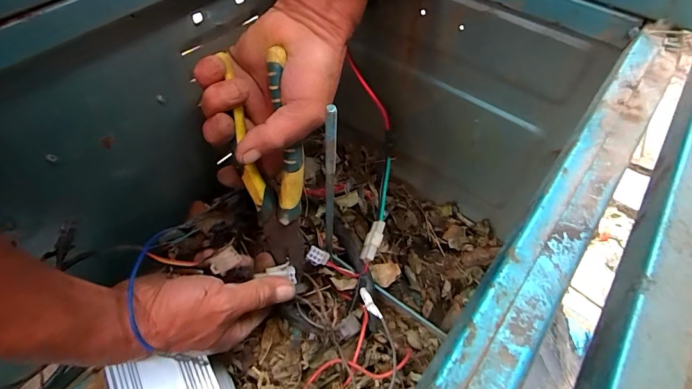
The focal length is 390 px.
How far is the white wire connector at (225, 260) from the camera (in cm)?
29.9
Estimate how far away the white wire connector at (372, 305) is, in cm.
34.9
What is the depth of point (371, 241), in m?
0.388
